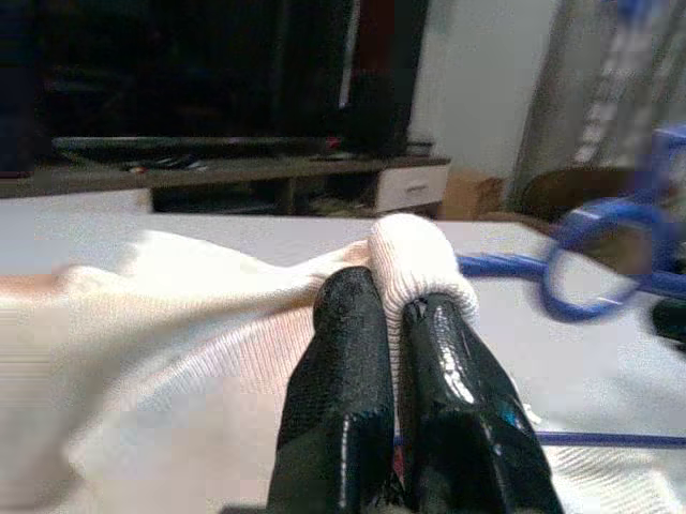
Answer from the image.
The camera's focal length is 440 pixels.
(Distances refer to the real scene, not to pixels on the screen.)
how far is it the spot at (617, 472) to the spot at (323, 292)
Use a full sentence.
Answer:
The spot at (323, 292) lies at a distance from the spot at (617, 472) of about 10.8 inches.
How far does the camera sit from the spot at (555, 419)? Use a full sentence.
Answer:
As far as I can tell, the spot at (555, 419) is 12.4 inches from the camera.
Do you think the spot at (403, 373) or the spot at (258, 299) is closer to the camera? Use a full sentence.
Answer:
Of the spot at (258, 299) and the spot at (403, 373), the one nearer the lens is the spot at (403, 373).
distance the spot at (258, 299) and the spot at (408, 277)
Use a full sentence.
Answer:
Measured point to point, the spot at (258, 299) and the spot at (408, 277) are 1.7 inches apart.
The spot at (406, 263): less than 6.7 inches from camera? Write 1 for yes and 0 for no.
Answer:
1
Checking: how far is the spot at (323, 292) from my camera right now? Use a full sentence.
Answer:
The estimated depth of the spot at (323, 292) from the camera is 3.4 inches.
